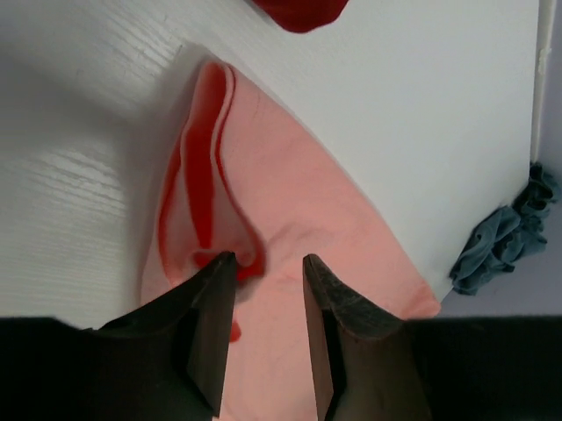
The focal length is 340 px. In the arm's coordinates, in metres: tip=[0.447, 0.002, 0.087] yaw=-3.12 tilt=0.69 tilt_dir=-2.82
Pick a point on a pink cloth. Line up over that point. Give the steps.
Pink cloth: at (252, 189)
Spot straight below the gripper: (206, 191)
Offset right in the picture ~ 0.031 m
Offset up in the picture ~ -0.014 m
Picture right, in the arm's axes = (cos(yaw), sin(yaw)) = (cos(-3.12), sin(-3.12)) = (-1.000, -0.022)
Picture up, in the arm's axes = (-sin(yaw), cos(yaw)) = (0.022, -1.000)
Move = offset right * picture right + offset up * picture up = 0.031 * (-1.000, -0.022) + (-0.014) * (0.022, -1.000) = (-0.031, 0.013) m
Target = tip + move = (0.447, 0.002) + (-0.031, 0.013) = (0.416, 0.015) m
Length of the move = sqrt((-0.031)**2 + 0.013**2) = 0.034 m
Lined up before the move (within 0.02 m)? 0.034 >= 0.02, so no
